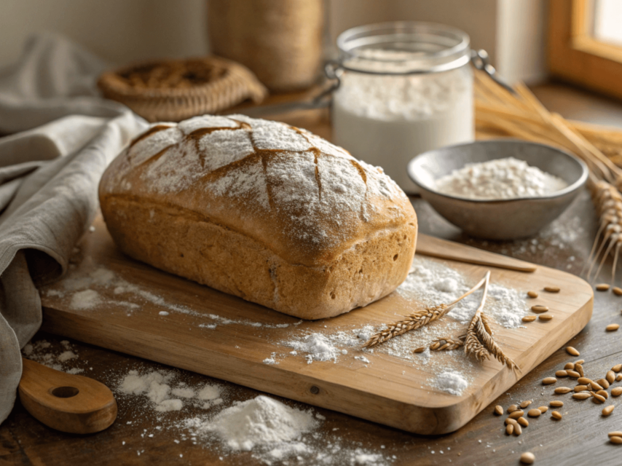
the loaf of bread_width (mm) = 123
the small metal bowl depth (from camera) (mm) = 874
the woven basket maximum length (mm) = 172
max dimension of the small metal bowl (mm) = 134
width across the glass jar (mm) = 132
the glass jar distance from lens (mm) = 988
